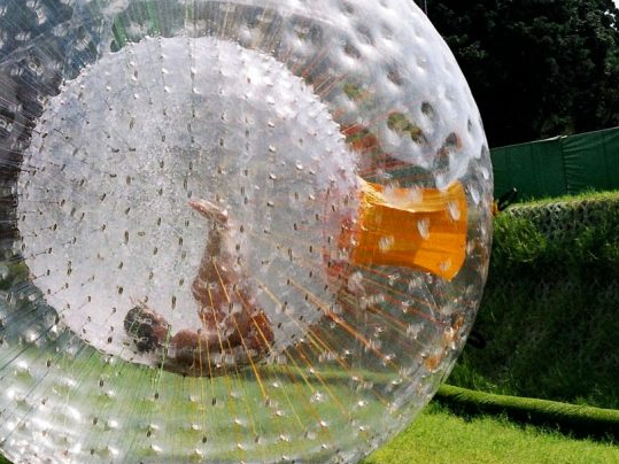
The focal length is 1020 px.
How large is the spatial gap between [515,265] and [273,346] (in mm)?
7635

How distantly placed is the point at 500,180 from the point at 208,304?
11942mm

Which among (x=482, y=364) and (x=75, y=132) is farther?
(x=482, y=364)

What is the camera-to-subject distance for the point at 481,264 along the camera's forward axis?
536cm

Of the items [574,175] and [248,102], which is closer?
[248,102]

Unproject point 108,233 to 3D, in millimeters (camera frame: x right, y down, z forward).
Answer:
(-870, 7, 4471)

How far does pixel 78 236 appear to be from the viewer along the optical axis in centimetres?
449

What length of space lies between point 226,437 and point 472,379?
6691 mm

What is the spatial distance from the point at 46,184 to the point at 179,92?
0.71m

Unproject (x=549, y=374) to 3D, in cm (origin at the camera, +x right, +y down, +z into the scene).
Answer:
(243, 145, 1020)

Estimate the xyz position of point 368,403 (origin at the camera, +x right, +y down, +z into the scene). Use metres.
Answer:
(0.29, 0.84, 5.00)

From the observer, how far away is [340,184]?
472 centimetres

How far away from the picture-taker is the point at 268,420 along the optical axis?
187 inches

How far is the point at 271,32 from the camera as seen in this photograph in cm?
476

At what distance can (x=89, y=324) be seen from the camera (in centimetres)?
456

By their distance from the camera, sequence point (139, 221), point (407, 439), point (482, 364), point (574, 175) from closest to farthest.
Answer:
1. point (139, 221)
2. point (407, 439)
3. point (482, 364)
4. point (574, 175)

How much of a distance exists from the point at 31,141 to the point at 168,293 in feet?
3.01

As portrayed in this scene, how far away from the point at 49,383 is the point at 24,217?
75 centimetres

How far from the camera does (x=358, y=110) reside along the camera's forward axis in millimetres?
4814

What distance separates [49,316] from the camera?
4586 millimetres

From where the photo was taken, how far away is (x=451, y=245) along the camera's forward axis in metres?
5.11

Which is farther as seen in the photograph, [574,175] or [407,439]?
[574,175]

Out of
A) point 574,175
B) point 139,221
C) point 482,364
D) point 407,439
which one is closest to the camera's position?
point 139,221
